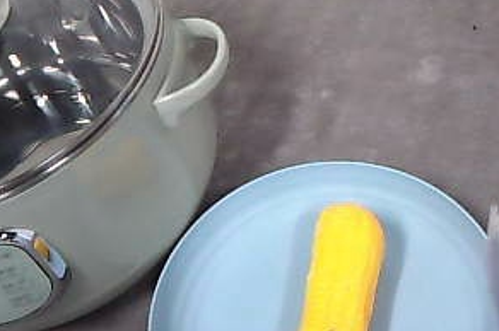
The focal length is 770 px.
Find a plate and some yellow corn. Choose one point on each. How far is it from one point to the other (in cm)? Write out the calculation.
Plate: pixel (231, 289), depth: about 46.5 cm
Yellow corn: pixel (347, 246), depth: about 42.8 cm
Difference in the image plane: about 7.2 cm
Depth difference = 46.5 - 42.8 = 3.7 cm
Total distance = sqrt(difference in the image plane^2 + depth difference^2) = sqrt(7.2^2 + 3.7^2) = 8.1 cm
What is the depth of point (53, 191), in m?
0.396
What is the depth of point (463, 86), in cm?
54.0
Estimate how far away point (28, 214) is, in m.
0.397
